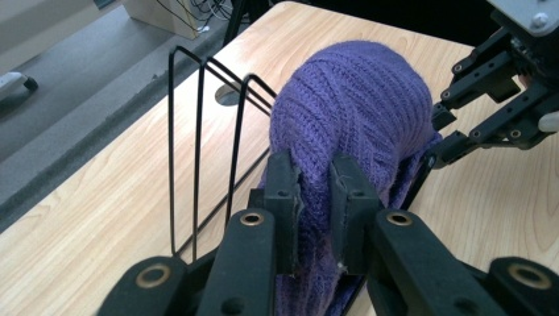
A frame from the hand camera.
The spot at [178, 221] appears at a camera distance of 29.8 cm.
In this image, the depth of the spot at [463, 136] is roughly 20.7 cm.
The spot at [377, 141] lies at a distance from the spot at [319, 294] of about 6.4 cm.
